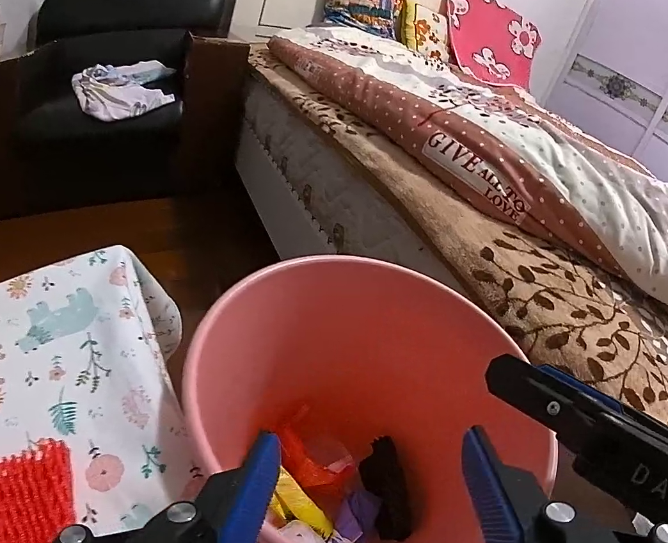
<question>Need to know how much deeper pixel (279, 81) is than pixel (501, 301). Round it. Reply in plain English.</question>
<answer>Depth difference is 0.56 m.</answer>
<question>Quick one: depth of pixel (43, 364)? Round it. Reply in plain English.</question>
<answer>It's about 0.19 m away.</answer>
<question>Pixel (510, 429) is it farther from camera than pixel (304, 249)?</question>
<answer>no</answer>
<question>Quick one: depth of pixel (348, 466)? Round it. Reply in plain English.</question>
<answer>Depth: 0.32 m.</answer>
